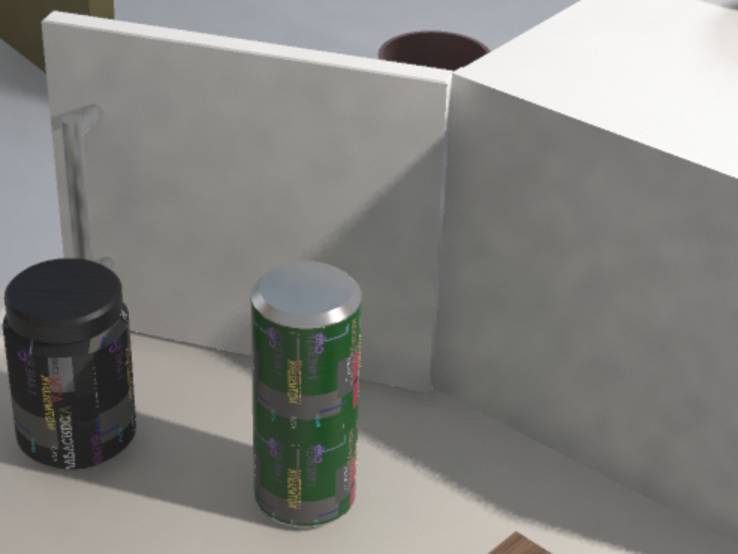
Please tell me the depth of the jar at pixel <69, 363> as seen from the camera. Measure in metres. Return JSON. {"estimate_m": 0.774}
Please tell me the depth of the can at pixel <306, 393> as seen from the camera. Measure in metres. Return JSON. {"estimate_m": 0.736}
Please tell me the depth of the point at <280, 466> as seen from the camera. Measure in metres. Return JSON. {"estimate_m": 0.765}
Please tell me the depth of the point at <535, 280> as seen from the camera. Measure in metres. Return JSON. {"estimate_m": 0.802}
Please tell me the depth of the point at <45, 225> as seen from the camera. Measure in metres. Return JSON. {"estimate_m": 2.316}
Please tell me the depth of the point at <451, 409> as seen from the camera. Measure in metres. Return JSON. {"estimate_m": 0.873}
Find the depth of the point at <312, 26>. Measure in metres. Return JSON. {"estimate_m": 2.921}
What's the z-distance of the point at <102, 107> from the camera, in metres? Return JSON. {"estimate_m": 0.837}
